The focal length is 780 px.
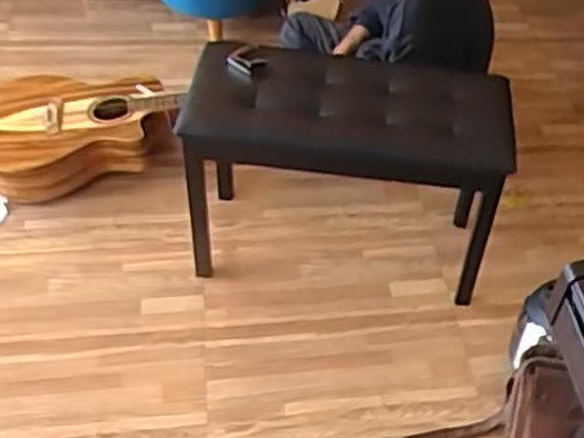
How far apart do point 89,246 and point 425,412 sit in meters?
0.925

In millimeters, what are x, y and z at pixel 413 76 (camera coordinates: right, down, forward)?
(260, -305, 1650)

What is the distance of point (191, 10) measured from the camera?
2.693 metres

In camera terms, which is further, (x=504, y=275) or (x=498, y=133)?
(x=504, y=275)

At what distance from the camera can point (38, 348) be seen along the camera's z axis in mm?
1767

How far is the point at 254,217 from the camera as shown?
2099mm

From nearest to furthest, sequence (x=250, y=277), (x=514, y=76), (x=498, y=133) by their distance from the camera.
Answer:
1. (x=498, y=133)
2. (x=250, y=277)
3. (x=514, y=76)

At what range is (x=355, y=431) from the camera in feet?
5.350

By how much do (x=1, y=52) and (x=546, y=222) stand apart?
1.752 metres

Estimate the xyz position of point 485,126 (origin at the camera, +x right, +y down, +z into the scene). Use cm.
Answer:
(40.4, -19.4, 159.2)

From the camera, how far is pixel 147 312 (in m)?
1.837

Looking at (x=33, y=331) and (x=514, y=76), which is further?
(x=514, y=76)

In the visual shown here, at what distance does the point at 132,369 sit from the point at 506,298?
93.8 centimetres

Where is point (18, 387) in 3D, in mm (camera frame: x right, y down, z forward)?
(-569, 355, 1696)

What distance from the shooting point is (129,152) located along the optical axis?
2100 millimetres

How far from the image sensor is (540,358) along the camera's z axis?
1545mm

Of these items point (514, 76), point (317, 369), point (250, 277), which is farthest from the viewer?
point (514, 76)

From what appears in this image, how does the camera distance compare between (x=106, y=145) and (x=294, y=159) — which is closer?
(x=294, y=159)

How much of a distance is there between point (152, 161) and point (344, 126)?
693 millimetres

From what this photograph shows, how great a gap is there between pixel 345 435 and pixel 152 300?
559 mm

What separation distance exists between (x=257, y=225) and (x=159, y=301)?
366mm

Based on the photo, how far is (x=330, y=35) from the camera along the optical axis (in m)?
2.460

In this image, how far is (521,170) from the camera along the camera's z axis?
91.64 inches
